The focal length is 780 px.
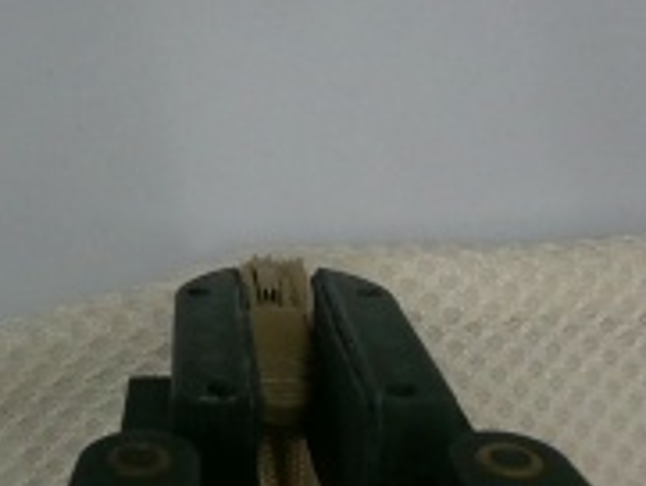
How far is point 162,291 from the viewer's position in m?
0.119

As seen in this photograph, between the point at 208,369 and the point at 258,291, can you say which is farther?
the point at 258,291

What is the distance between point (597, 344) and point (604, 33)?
0.061 meters

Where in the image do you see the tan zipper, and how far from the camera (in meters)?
(276, 326), 0.096 meters

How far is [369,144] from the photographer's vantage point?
13.8cm

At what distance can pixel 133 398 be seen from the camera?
8.3 centimetres

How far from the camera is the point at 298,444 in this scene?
0.095 m

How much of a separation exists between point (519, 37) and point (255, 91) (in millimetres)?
48

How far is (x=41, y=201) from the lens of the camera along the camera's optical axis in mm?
130

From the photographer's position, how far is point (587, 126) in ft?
0.471

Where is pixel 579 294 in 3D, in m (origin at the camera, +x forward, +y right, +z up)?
(0.117, 0.036, -0.008)

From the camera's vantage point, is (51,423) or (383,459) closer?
(383,459)

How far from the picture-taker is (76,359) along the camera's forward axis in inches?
4.15

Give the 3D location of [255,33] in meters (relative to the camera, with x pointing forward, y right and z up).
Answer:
(0.140, -0.013, 0.037)

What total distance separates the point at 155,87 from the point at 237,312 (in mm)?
61

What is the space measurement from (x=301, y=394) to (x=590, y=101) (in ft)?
0.270

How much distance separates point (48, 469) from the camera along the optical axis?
0.104 metres

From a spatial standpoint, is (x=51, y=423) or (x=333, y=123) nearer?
(x=51, y=423)
